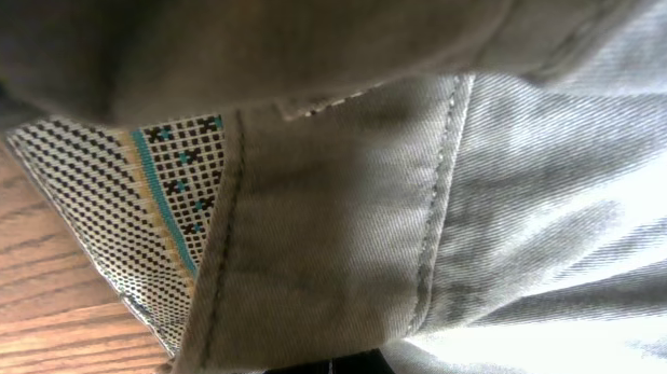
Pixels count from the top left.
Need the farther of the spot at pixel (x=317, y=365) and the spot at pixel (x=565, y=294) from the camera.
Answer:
the spot at pixel (x=565, y=294)
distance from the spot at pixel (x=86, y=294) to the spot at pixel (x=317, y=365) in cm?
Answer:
about 6.5 centimeters
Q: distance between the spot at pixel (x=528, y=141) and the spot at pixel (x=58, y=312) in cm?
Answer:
about 12.2 centimeters
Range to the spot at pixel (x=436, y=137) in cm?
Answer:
about 7.2 centimeters
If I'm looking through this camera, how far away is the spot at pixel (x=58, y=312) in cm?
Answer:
about 9.1 centimeters
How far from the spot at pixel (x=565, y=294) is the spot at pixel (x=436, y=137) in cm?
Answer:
about 6.5 centimeters
